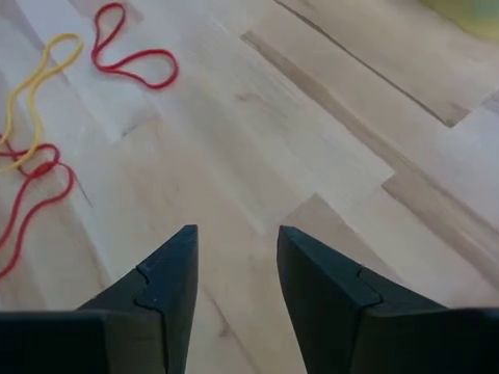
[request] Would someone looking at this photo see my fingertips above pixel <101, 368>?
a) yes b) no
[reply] a) yes
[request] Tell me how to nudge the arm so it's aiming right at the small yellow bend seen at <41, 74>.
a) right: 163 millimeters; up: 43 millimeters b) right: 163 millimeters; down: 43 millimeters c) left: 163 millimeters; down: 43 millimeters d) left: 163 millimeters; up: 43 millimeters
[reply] d) left: 163 millimeters; up: 43 millimeters
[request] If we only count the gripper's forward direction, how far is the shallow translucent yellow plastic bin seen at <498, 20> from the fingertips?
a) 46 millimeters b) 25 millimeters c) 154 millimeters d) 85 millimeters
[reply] c) 154 millimeters
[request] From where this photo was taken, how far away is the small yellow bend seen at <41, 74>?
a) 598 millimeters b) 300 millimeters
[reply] b) 300 millimeters
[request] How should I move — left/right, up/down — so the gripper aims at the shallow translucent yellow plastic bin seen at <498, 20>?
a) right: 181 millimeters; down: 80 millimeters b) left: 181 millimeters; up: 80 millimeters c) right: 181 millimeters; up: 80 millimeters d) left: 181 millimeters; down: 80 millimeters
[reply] c) right: 181 millimeters; up: 80 millimeters
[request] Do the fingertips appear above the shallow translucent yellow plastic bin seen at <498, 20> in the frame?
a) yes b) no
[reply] b) no
